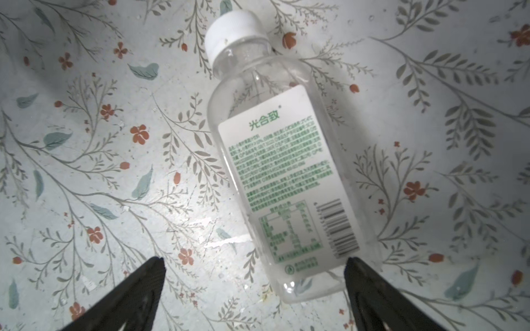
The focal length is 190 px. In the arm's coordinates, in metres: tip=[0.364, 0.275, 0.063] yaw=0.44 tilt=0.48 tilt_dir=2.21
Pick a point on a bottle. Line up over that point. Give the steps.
Bottle: at (271, 128)
Spot straight below the gripper: (264, 231)
Offset right in the image ≈ 0.007 m
Offset up in the image ≈ 0.069 m
Image right, in the arm's axes = (cos(yaw), sin(yaw)) = (cos(0.44), sin(0.44)) = (0.905, 0.426)
Image up, in the arm's axes = (-sin(yaw), cos(yaw)) = (-0.426, 0.905)
Move = offset right * image right + offset up * image up = 0.007 * (0.905, 0.426) + 0.069 * (-0.426, 0.905) = (-0.023, 0.065) m
Target = tip + move = (0.364, 0.275) + (-0.023, 0.065) = (0.341, 0.340) m
Length of the move = sqrt((-0.023)^2 + 0.065^2) = 0.069 m
Already lined up (within 0.02 m)? 0.069 >= 0.02, so no
